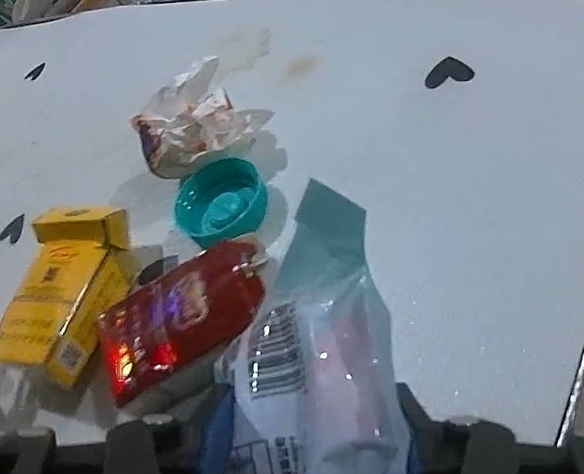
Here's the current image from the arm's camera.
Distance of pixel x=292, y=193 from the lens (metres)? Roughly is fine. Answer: 0.30 meters.
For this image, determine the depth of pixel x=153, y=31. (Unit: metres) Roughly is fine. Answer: 0.47 meters.
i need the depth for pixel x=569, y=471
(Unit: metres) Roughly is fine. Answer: 0.08 meters.
